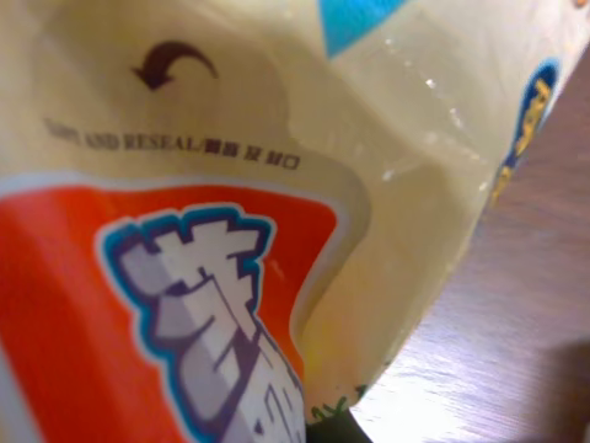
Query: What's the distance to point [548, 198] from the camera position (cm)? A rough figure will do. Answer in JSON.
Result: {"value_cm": 17}
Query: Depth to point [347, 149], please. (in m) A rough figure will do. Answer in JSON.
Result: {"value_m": 0.15}
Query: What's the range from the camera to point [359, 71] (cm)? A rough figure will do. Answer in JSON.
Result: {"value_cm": 14}
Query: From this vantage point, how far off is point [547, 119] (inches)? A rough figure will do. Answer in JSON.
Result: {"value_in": 6}
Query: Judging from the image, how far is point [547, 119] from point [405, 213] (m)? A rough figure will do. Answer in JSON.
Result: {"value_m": 0.06}
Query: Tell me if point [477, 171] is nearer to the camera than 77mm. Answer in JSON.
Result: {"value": false}
